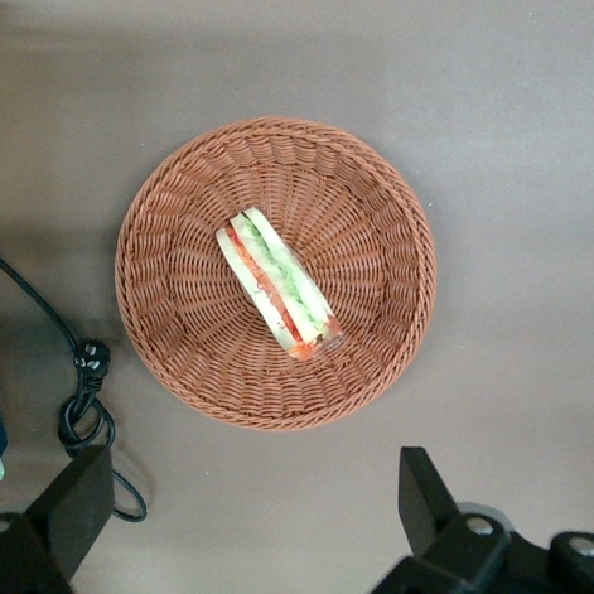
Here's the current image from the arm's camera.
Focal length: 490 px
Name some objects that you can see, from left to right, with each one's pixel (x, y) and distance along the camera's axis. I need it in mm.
1. wrapped sandwich: [295, 310], 428 mm
2. brown wicker basket: [349, 217], 475 mm

